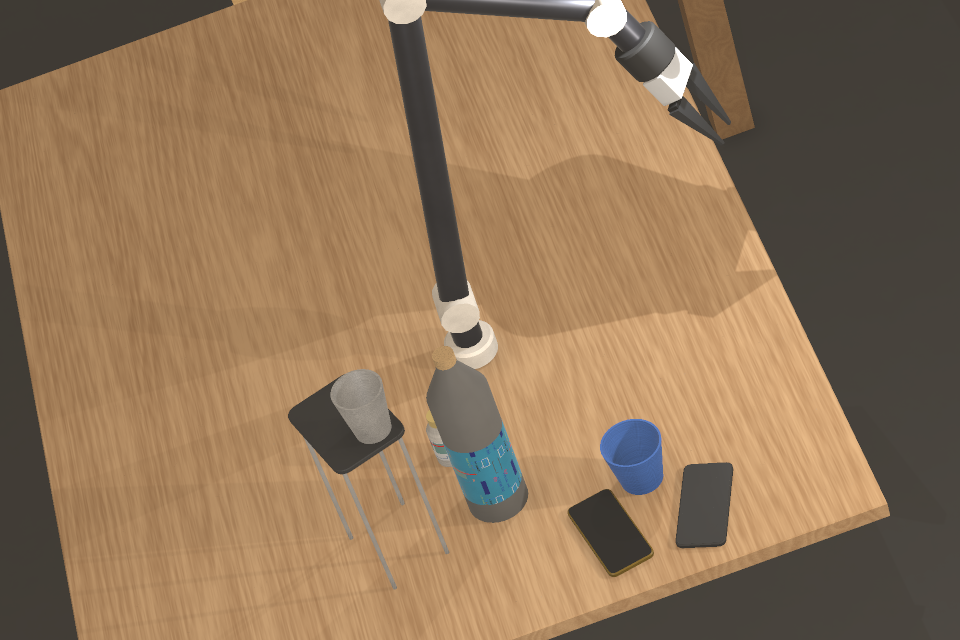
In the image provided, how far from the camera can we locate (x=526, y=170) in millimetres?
4470

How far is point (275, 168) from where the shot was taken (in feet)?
15.173

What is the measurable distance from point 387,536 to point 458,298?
36.7cm

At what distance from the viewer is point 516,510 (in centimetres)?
398.4

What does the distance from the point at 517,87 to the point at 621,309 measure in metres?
0.563

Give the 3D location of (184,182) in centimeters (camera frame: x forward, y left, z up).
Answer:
(465.8, 48.8, 22.7)

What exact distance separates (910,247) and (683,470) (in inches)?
54.24

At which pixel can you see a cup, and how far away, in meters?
[363,405], 3.788 meters

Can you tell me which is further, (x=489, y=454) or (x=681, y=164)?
(x=681, y=164)

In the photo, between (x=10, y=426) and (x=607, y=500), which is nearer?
(x=607, y=500)

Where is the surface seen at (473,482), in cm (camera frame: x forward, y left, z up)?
(392.7, 0.9, -22.6)

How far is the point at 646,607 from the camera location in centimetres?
477.7

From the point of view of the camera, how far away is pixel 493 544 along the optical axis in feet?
12.996

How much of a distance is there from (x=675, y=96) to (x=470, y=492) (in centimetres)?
62.7

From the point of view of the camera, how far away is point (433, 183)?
3954 mm

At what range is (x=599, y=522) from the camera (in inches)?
154.70

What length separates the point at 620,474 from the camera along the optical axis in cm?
391.9

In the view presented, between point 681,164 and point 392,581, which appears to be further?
point 681,164
